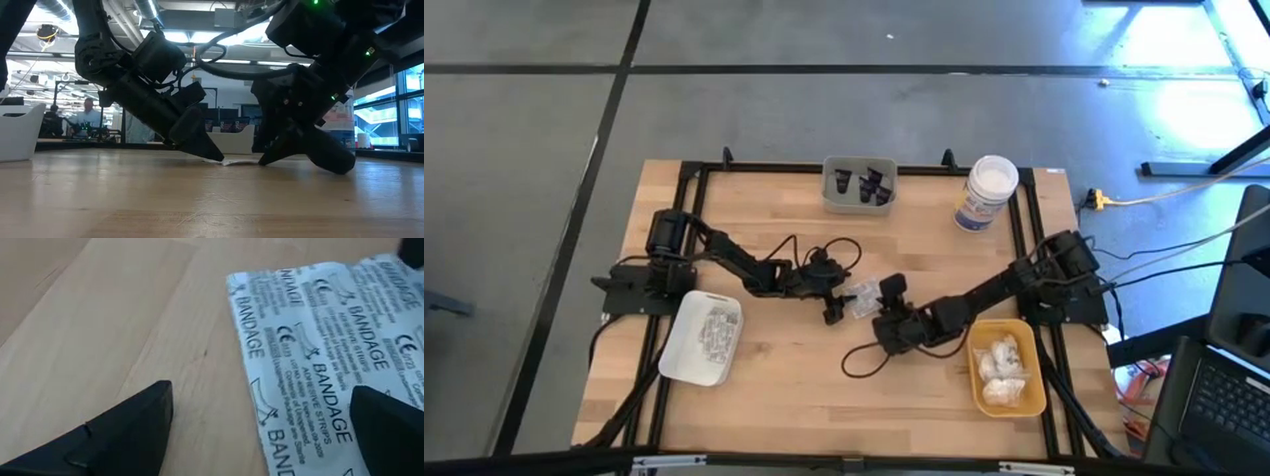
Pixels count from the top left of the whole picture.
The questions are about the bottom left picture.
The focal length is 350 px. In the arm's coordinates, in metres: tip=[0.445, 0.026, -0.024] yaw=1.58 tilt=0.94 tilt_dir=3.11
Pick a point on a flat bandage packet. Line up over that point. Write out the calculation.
Flat bandage packet: pixel (328, 361)
Spot straight below the gripper: (261, 398)
Gap right in the image ≈ 0.018 m
Gap up in the image ≈ 0.006 m
Image right, in the arm's axes = (cos(yaw), sin(yaw)) = (cos(1.58), sin(1.58)) = (-0.009, 1.000)
Image up, in the arm's axes = (-sin(yaw), cos(yaw)) = (-1.000, -0.009)
Move = gap right × image right + gap up × image up = 0.018 × (-0.009, 1.000) + 0.006 × (-1.000, -0.009) = (-0.006, 0.018) m
Goal = tip + move = (0.445, 0.026) + (-0.006, 0.018) = (0.439, 0.044) m
Length of the move = √((-0.006)² + 0.018²) = 0.019 m
Lined up to begin with (within 0.02 m)? 0.019 < 0.02, so yes
